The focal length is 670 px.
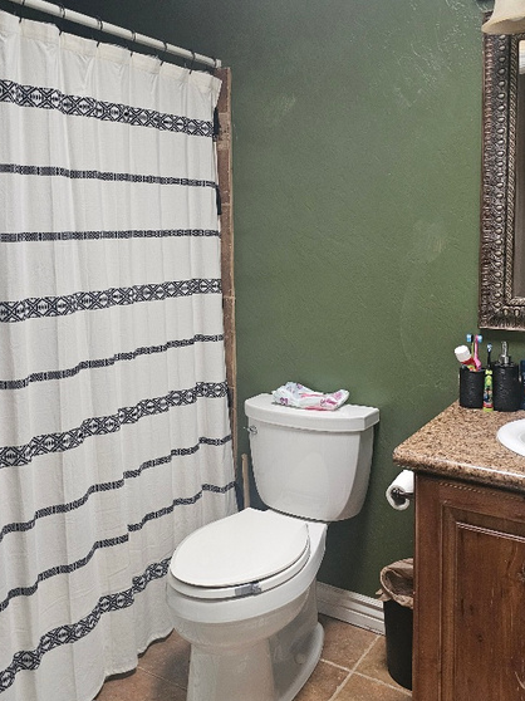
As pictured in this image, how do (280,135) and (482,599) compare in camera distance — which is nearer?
(482,599)

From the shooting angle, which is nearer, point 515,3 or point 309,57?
point 515,3

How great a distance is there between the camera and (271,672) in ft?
6.55

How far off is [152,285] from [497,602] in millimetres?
1364

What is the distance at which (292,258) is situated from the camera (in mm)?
2416

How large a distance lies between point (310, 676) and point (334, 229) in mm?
1464

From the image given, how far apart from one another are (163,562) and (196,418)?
51 centimetres

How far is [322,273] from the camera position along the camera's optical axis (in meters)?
2.36

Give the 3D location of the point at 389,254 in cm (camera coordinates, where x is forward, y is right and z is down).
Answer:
(221, 42, -32)

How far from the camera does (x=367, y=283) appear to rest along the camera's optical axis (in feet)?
7.44

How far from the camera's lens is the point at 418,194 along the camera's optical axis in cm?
213

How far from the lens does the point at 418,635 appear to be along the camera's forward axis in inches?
65.7

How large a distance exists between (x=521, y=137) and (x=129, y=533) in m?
1.73

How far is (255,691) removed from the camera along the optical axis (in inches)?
76.6

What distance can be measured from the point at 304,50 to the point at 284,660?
199 cm

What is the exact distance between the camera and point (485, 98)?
1.96 metres

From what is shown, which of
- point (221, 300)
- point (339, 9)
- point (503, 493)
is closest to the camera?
point (503, 493)

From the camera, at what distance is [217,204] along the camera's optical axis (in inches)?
99.5

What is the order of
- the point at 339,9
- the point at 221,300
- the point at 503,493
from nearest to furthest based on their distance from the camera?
the point at 503,493 < the point at 339,9 < the point at 221,300

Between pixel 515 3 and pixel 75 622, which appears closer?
pixel 515 3

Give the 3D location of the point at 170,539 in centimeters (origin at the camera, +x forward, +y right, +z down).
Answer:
(241, -33, 67)

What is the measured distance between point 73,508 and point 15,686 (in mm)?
480

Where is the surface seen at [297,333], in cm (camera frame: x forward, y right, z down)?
(245, 13, -6)
